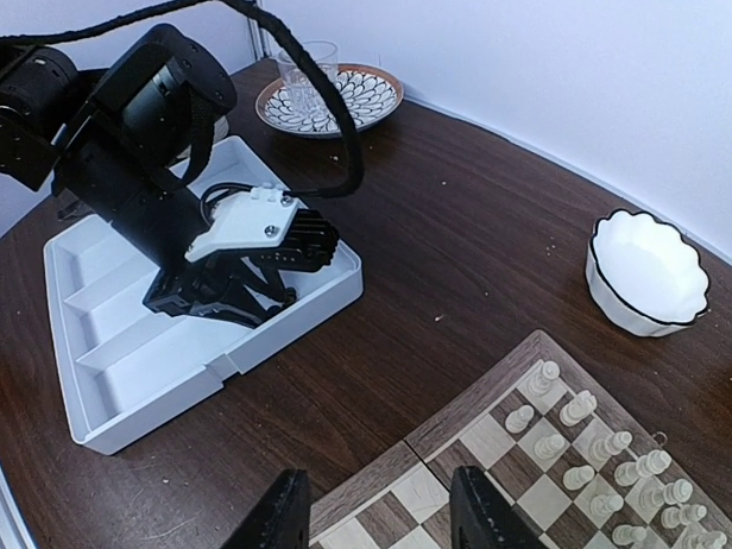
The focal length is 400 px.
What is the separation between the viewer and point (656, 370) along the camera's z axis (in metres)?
0.296

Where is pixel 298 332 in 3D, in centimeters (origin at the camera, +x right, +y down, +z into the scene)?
(-5.6, 4.8, 33.4)

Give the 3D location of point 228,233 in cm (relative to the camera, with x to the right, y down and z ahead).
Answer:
(-8.3, -2.5, 23.3)

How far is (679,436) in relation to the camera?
0.256m

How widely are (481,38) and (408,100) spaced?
0.154 meters

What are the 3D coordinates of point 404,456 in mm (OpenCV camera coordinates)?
(26, 123, 253)

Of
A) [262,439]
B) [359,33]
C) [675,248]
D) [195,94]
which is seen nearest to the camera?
[195,94]

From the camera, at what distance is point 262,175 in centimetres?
44.4

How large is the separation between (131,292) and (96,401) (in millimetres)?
124

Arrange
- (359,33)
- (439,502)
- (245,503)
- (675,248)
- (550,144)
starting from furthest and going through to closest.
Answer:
(359,33) → (550,144) → (675,248) → (245,503) → (439,502)

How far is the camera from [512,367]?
0.287m

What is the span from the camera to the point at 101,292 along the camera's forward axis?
0.363 metres

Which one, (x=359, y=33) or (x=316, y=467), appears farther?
(x=359, y=33)

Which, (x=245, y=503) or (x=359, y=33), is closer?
(x=245, y=503)

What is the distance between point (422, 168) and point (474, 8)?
0.747ft

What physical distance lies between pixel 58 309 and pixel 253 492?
261mm

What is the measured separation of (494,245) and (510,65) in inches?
9.99

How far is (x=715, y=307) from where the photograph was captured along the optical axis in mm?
328

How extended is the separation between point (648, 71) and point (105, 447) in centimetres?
64.5

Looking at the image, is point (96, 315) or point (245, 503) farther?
point (96, 315)

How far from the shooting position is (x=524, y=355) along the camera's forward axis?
292mm

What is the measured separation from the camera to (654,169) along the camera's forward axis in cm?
39.9

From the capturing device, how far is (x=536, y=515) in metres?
0.219
